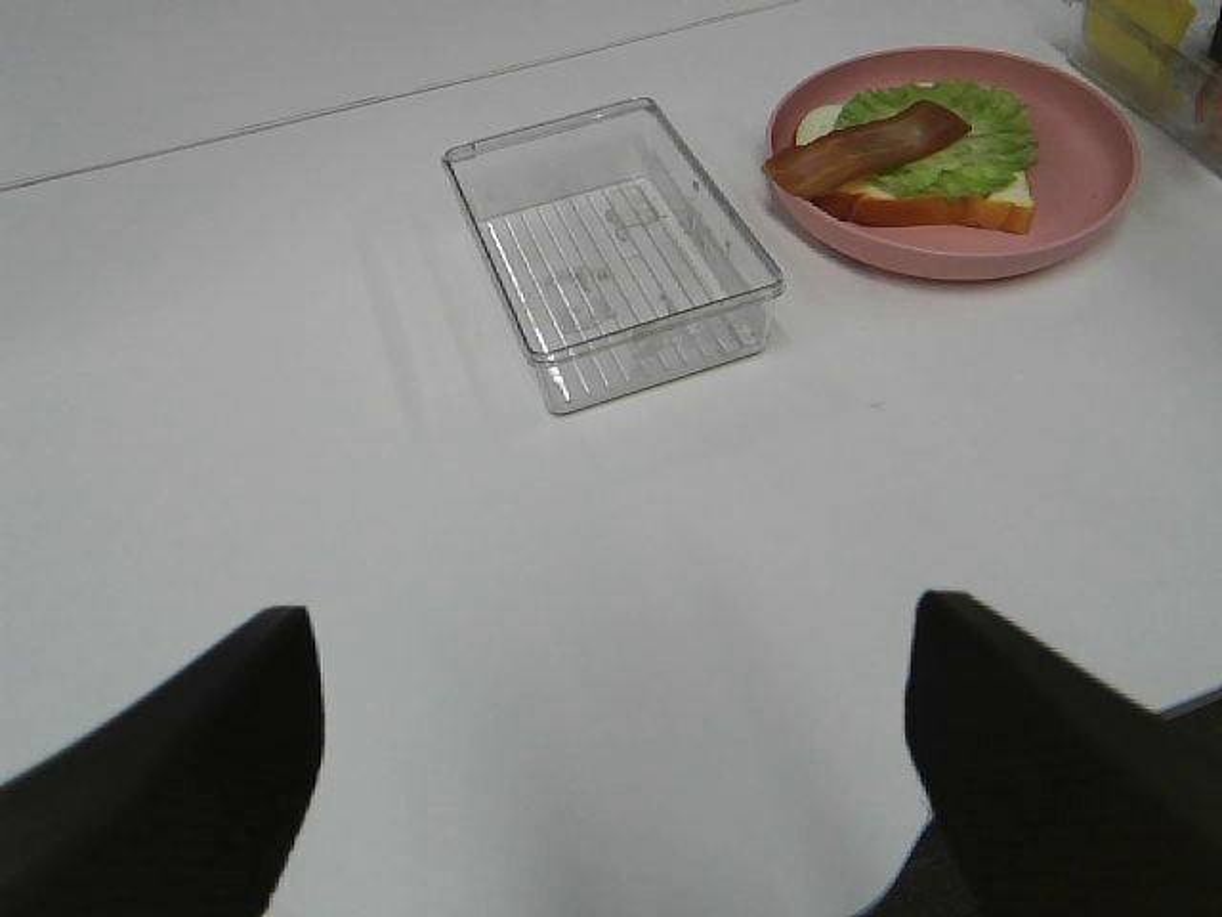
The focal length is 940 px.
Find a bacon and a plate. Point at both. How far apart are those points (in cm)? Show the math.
Bacon: at (860, 151), depth ≈ 53.5 cm
Plate: at (1083, 176), depth ≈ 55.5 cm
Gap across the image ≈ 13.5 cm
Depth gap = 55.5 − 53.5 = 2.0 cm
Total distance = √(gap across the image² + depth gap²) = √(13.5² + 2.0²) = 13.6 cm
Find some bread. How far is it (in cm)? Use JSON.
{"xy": [860, 201], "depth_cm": 54.1}
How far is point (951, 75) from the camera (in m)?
0.619
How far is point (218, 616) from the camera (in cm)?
41.1
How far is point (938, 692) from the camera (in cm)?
11.1
